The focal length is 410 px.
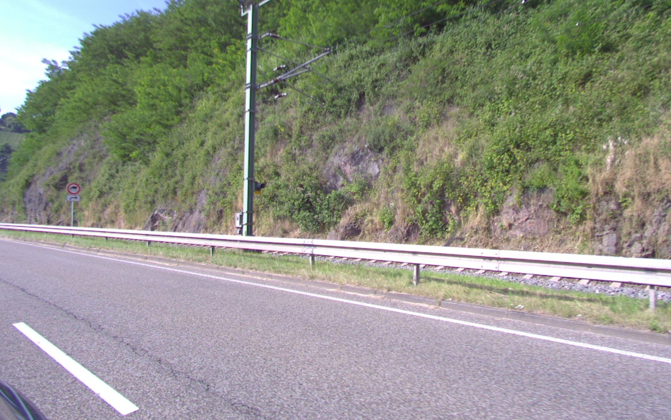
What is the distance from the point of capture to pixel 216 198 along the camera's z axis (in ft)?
91.0

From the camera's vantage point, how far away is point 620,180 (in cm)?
1232

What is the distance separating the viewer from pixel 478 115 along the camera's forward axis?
1752cm

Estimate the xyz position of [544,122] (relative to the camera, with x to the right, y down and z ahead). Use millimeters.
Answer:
(7539, -3057, 14477)

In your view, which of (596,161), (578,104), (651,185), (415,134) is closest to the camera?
(651,185)

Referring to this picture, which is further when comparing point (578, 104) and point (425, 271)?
point (578, 104)

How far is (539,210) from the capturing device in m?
14.1

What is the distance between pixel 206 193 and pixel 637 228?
23.7 meters

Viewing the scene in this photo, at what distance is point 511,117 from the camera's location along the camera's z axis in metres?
15.8

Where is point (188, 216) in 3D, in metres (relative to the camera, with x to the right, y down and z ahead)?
(-10.42, 0.48, 29.70)

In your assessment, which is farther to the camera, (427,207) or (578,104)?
(427,207)

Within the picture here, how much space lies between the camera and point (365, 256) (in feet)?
25.1

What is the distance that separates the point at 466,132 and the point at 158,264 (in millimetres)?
12877

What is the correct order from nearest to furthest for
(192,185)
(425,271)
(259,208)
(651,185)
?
(425,271) < (651,185) < (259,208) < (192,185)

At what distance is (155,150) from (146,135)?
1442 mm

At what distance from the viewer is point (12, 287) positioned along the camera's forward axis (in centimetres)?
850

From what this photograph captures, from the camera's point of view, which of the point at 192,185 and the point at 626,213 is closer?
the point at 626,213

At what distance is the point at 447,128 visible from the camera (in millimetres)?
18331

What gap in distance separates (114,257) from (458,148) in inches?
539

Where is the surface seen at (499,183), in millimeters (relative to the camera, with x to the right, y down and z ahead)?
(6161, -947, 15123)

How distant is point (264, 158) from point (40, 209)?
38.7 meters

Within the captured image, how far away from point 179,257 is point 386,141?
40.4 ft

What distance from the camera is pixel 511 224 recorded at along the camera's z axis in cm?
1485
